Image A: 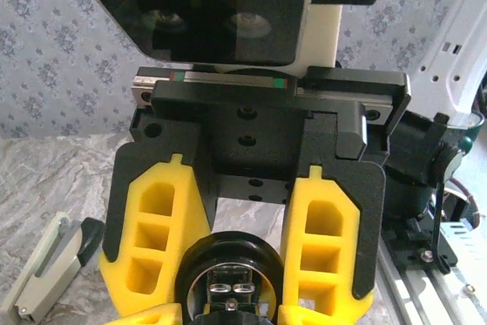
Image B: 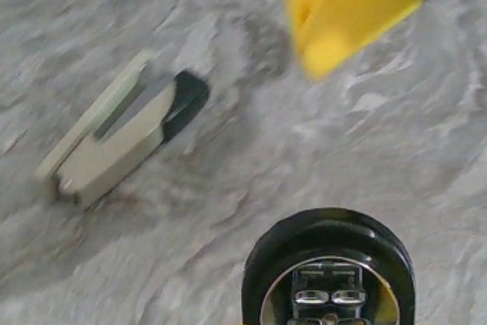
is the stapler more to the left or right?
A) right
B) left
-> B
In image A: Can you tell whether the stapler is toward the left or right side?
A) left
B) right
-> A
